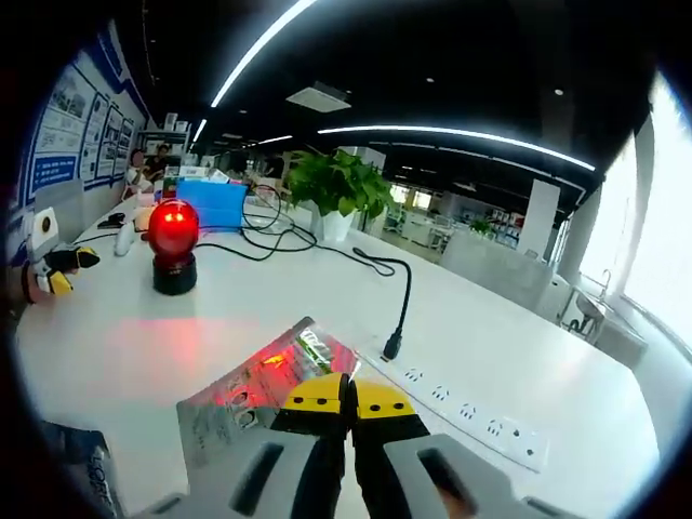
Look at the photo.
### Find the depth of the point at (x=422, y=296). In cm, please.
49.9

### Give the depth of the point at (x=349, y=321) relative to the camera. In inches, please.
13.4

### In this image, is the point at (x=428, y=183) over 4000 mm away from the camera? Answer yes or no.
yes

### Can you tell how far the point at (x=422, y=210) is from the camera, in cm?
536.8

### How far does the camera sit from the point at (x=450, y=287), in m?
0.611

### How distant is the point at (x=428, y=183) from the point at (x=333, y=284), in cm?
561.0

